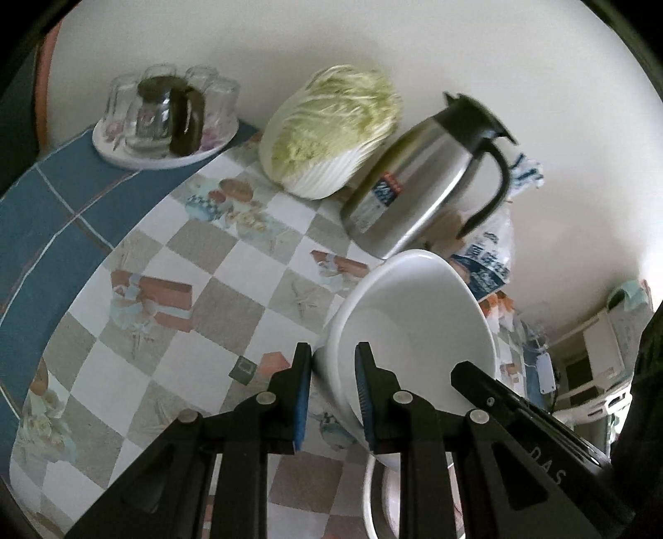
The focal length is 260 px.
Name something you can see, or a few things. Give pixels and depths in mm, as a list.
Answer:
- deep white ceramic bowl (419, 324): 164 mm
- pale green napa cabbage (332, 129): 255 mm
- black handle (505, 178): 235 mm

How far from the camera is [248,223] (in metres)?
0.30

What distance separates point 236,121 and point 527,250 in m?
0.68

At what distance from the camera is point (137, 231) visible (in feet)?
0.72

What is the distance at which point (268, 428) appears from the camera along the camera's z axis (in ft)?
0.22

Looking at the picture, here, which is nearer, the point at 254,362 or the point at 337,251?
the point at 254,362

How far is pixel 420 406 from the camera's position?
0.235 feet

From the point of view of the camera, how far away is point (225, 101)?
315mm

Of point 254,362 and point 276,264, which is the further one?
point 276,264

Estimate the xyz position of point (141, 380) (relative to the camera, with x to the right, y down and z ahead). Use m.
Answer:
(-0.162, 0.082, 0.162)

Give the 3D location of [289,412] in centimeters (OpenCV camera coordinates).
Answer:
(-1.3, 4.0, 7.3)

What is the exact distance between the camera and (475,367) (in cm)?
13.1

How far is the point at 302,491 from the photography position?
17.8 cm

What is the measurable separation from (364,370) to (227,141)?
407mm

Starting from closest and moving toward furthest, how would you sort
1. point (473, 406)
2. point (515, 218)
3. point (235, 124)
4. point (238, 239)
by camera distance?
point (473, 406) < point (238, 239) < point (235, 124) < point (515, 218)

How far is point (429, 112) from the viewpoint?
0.34 m

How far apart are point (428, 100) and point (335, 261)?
0.32m

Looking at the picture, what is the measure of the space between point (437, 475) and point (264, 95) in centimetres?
54.1
